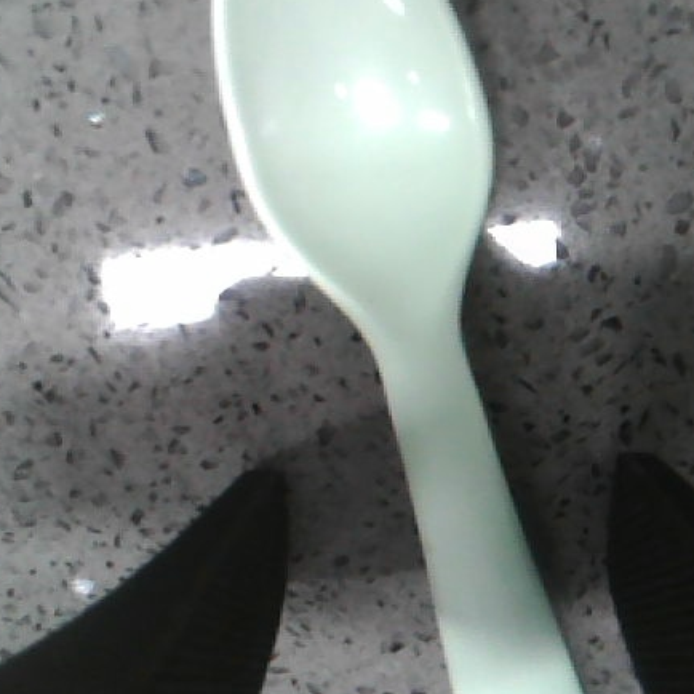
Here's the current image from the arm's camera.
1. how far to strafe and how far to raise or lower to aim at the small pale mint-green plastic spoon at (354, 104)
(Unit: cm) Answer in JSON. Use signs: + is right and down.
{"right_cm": -1.2, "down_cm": -6.1}
